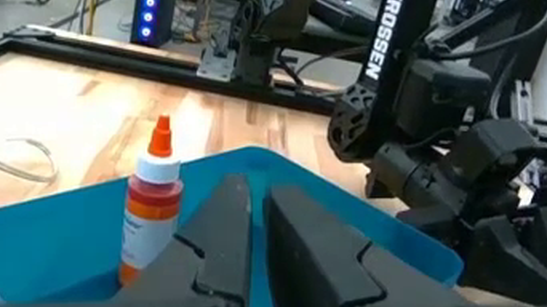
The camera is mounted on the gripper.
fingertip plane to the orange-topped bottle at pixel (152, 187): 8 inches
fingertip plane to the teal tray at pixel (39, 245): 7 inches
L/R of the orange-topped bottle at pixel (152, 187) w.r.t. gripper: Left
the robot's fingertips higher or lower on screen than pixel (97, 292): Higher
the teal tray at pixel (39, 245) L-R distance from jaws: Left: 5 inches
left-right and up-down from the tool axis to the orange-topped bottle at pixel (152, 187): Left: 2 inches, down: 4 inches
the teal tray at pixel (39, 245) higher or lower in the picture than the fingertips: Lower
